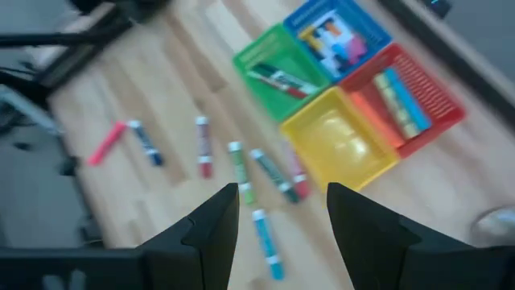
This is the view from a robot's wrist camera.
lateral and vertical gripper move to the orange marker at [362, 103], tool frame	17.0 centimetres right, 3.3 centimetres down
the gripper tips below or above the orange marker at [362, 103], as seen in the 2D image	below
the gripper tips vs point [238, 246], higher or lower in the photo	higher
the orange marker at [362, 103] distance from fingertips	39.6 centimetres
